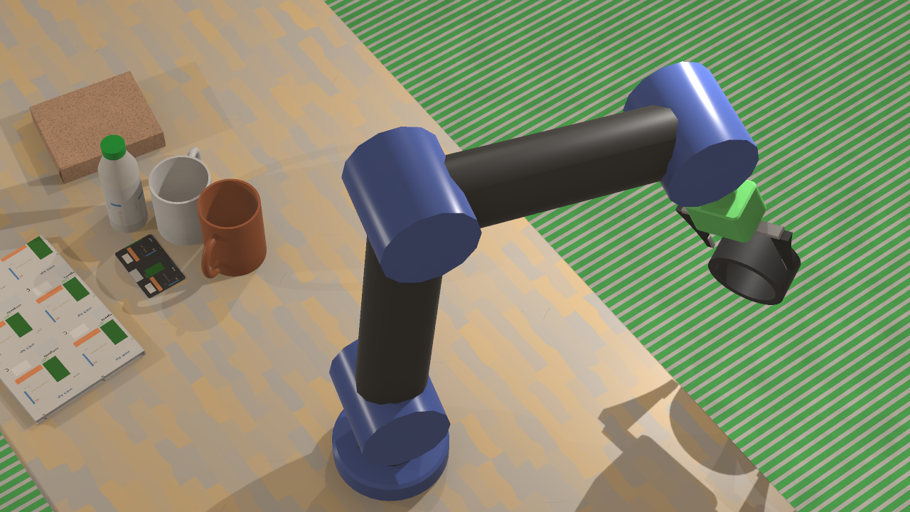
1. Looking at this photo, what's the depth of the mug at (x=234, y=242)?
225cm.
2. Looking at this photo, what's the depth of the box at (x=94, y=119)?
242cm.
3. Looking at this photo, what's the depth of the bottle at (x=121, y=186)?
227cm.
4. Looking at this photo, what's the depth of the card at (x=150, y=266)?
232cm.
5. Looking at this photo, what's the depth of the spot at pixel (x=578, y=151)?
183cm.
6. Looking at this photo, what's the depth of the spot at pixel (x=623, y=78)?
339cm.
